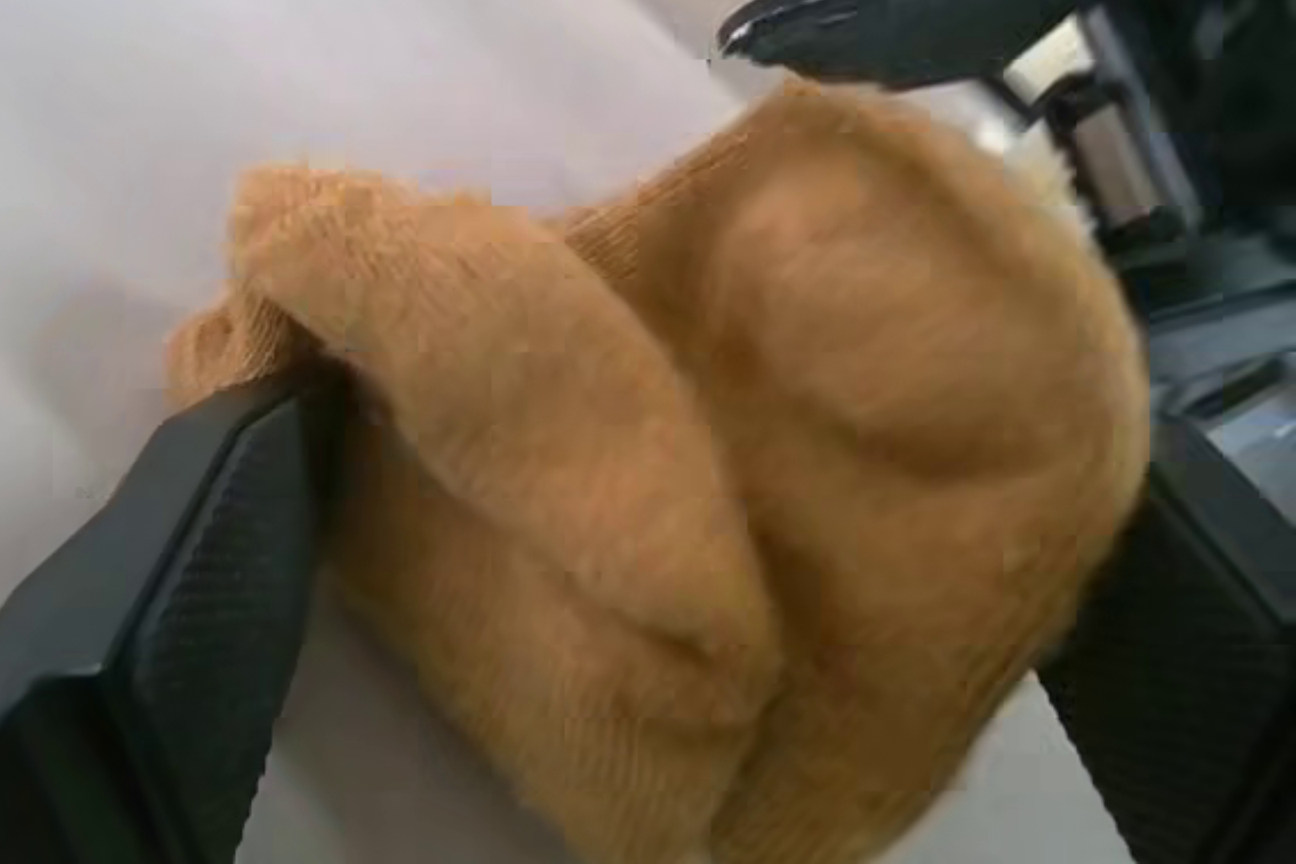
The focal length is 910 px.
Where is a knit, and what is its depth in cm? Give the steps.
Pixel: (750, 458)
Edges: (407, 654), (972, 147)
Span in pixels = √((972 - 407)² + (654 - 147)²) = 759 px
Real span ≈ 7.2 cm
Distance = focal length × real span / span in pixels = 910 × 7.2 / 759 = 8.6 cm
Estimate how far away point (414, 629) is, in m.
0.09
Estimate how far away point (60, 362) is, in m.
0.10
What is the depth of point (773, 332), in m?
0.08
